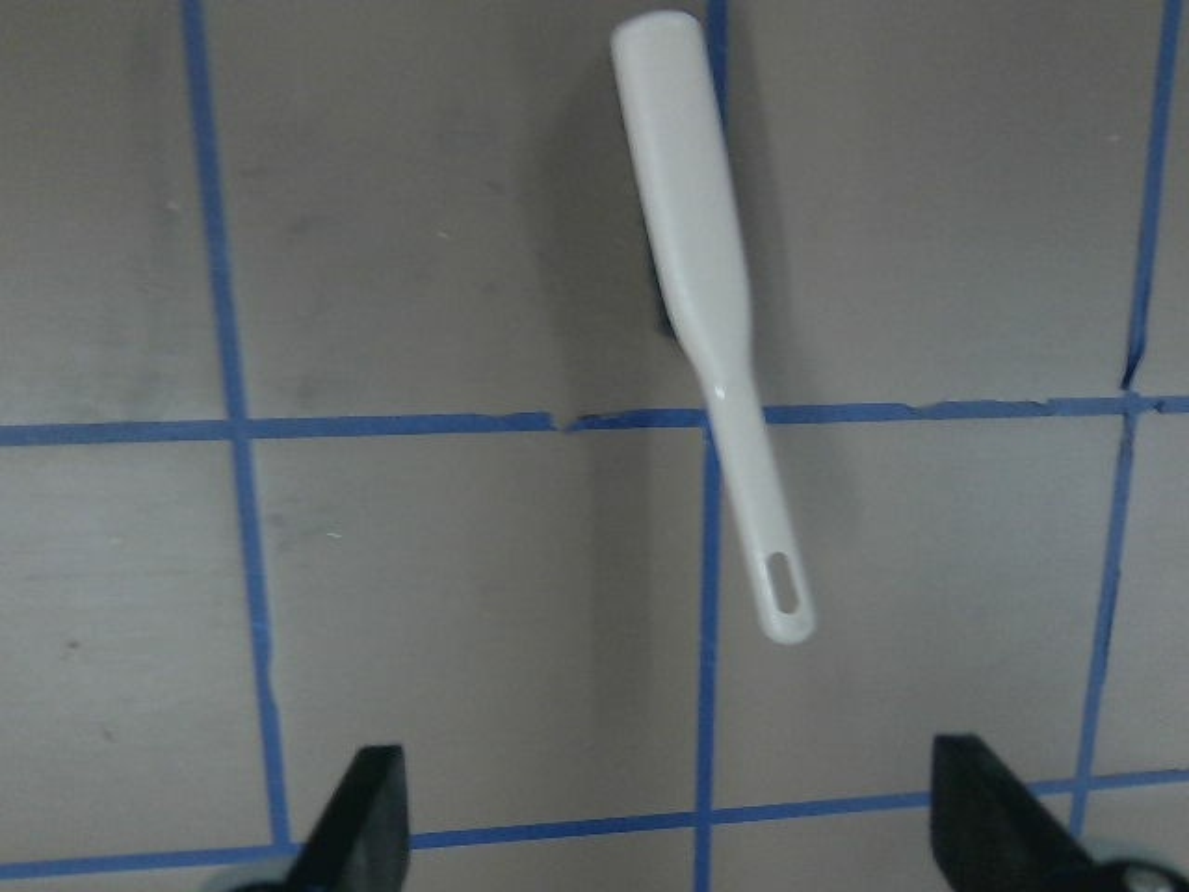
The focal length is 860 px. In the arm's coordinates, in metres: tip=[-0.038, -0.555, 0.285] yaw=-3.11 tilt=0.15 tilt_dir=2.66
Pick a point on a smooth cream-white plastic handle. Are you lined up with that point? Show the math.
Smooth cream-white plastic handle: at (658, 47)
Spot straight below the gripper: (554, 465)
Error right in the image ~ 0.046 m
Error up in the image ~ 0.187 m
Image right, in the arm's axes = (cos(yaw), sin(yaw)) = (cos(-3.11), sin(-3.11)) = (-1.000, -0.032)
Image up, in the arm's axes = (-sin(yaw), cos(yaw)) = (0.032, -1.000)
Move = error right * image right + error up * image up = 0.046 * (-1.000, -0.032) + 0.187 * (0.032, -1.000) = (-0.040, -0.188) m
New position = tip + move = (-0.038, -0.555) + (-0.040, -0.188) = (-0.078, -0.743) m
Distance to move = sqrt((-0.040)**2 + (-0.188)**2) = 0.192 m
Lined up (within 0.02 m)? 0.192 >= 0.02, so no
